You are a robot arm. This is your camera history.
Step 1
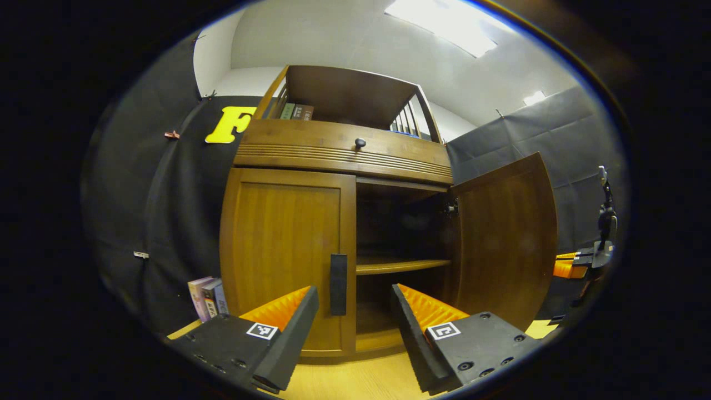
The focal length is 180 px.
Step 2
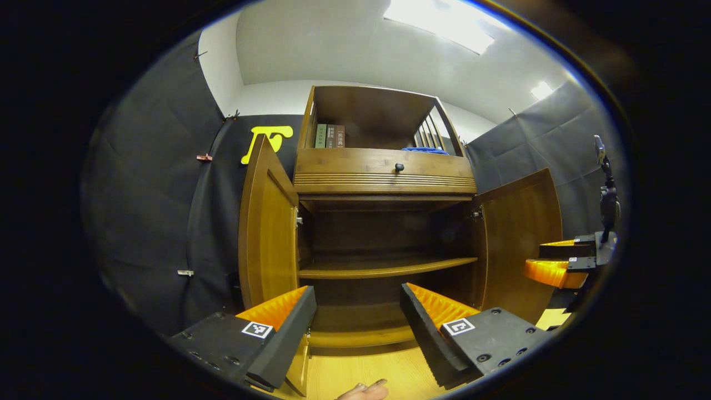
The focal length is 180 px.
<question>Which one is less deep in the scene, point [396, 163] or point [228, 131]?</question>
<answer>Point [396, 163].</answer>
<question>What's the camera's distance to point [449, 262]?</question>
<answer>0.453 m.</answer>
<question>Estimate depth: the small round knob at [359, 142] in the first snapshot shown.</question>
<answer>0.380 m.</answer>
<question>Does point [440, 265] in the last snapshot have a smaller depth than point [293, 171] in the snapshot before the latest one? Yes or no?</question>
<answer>No.</answer>
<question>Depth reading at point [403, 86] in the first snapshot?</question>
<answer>0.630 m.</answer>
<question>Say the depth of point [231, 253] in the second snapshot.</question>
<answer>0.721 m.</answer>
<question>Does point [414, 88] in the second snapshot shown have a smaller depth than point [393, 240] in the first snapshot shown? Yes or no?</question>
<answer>No.</answer>
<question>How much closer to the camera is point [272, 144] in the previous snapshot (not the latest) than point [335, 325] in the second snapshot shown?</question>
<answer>0.156 m.</answer>
